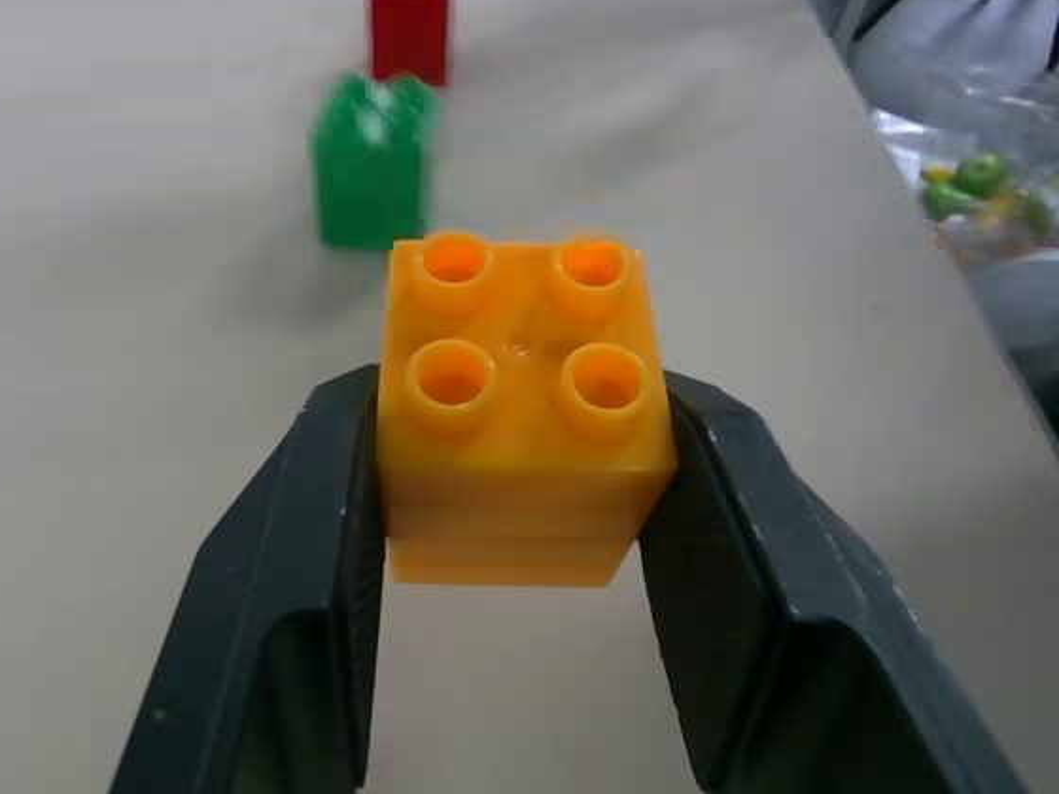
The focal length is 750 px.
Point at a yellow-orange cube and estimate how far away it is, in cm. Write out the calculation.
Pixel: (524, 409)
Edge pixels: (379, 408), (668, 408)
Apparent size = 668 - 379 = 289 px
True size ≈ 3.2 cm
Distance = focal length * true size / apparent size = 750 * 3.2 / 289 = 8.3 cm
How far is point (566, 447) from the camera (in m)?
0.079
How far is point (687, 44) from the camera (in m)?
0.319
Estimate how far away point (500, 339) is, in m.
0.087
